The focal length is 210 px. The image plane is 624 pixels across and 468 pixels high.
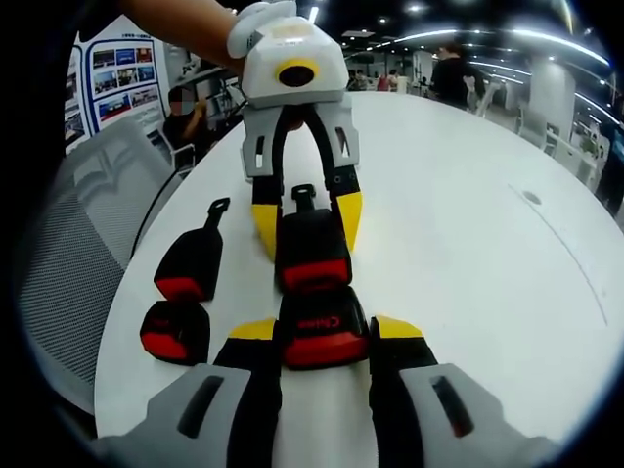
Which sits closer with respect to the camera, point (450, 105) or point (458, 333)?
point (458, 333)

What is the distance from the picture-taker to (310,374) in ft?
0.34

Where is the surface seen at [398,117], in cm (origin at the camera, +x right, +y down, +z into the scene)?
(25.6, -34.8, 50.8)

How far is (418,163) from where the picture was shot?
0.28m

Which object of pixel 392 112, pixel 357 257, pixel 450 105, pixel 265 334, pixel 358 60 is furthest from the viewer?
pixel 358 60

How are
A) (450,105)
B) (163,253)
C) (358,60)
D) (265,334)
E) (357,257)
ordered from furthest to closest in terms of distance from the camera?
(358,60), (450,105), (163,253), (357,257), (265,334)

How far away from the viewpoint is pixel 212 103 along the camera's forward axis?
69.21 inches

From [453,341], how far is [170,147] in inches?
83.98

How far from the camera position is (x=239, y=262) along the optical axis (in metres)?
0.18

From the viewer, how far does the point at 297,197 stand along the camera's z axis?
22.0 cm

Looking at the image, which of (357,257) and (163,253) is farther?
(163,253)

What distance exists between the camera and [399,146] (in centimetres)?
33.0

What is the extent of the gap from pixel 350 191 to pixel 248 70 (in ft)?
0.39

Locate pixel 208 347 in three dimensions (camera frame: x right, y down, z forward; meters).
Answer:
(-0.073, 0.080, 0.118)

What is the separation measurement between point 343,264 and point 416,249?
0.270 feet

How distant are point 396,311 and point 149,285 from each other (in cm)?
23.4

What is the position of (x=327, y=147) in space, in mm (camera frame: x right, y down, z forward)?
(12, -69, 154)

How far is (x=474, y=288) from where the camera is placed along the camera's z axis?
0.13 m

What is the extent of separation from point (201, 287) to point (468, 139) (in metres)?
0.58

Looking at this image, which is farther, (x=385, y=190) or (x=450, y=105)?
(x=450, y=105)

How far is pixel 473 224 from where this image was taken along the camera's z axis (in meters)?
0.17

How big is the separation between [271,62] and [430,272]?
192mm

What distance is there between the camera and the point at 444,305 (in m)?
0.12
